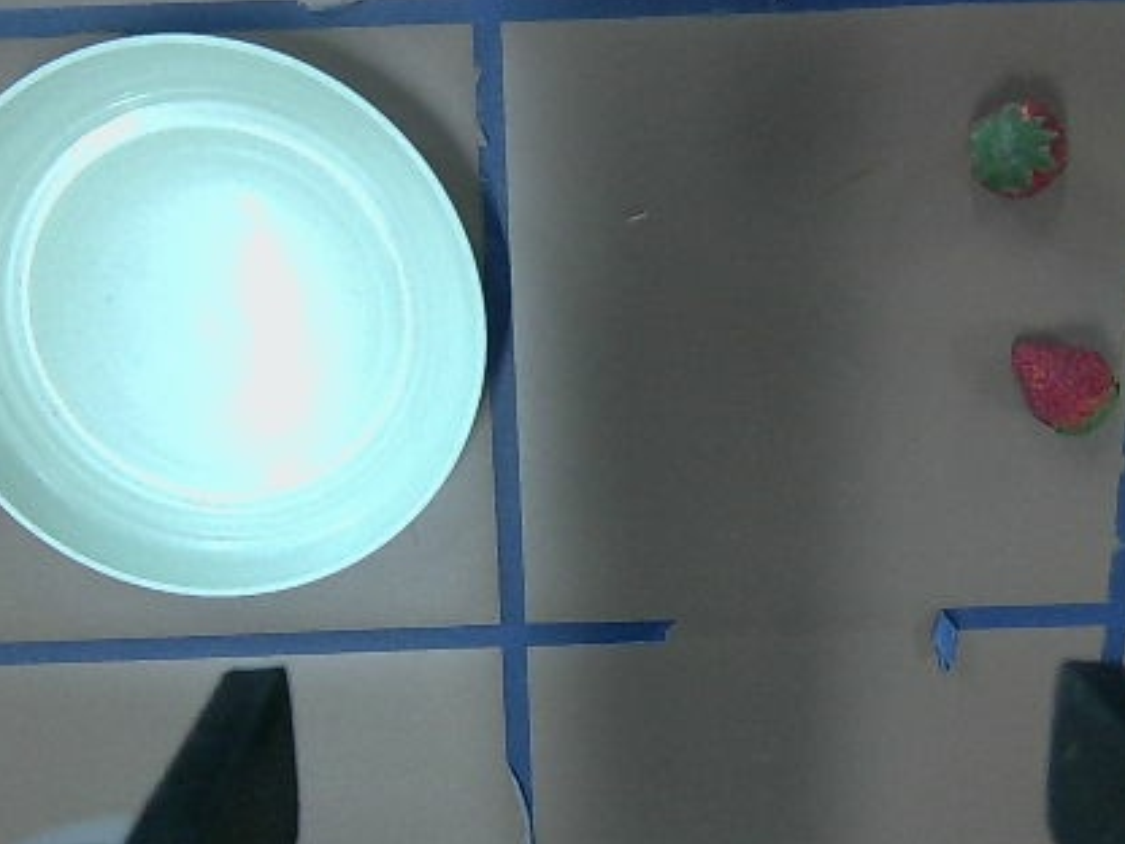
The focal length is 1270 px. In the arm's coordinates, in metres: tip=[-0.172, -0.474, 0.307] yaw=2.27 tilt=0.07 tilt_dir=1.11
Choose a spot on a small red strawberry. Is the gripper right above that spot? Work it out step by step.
Small red strawberry: at (1072, 388)
Spot straight below the gripper: (606, 269)
Gap right in the picture ≈ 0.163 m
Gap up in the picture ≈ -0.042 m
Picture right, in the arm's axes = (cos(yaw), sin(yaw)) = (cos(2.27), sin(2.27)) = (-0.644, 0.765)
Picture up, in the arm's axes = (-sin(yaw), cos(yaw)) = (-0.765, -0.644)
Move = gap right × picture right + gap up × picture up = 0.163 × (-0.644, 0.765) + (-0.042) × (-0.765, -0.644) = (-0.073, 0.152) m
New position = tip + move = (-0.172, -0.474) + (-0.073, 0.152) = (-0.245, -0.322) m
Distance to move = √((-0.073)² + 0.152²) = 0.169 m
Lined up (within 0.02 m)? 0.169 ≥ 0.02, so no
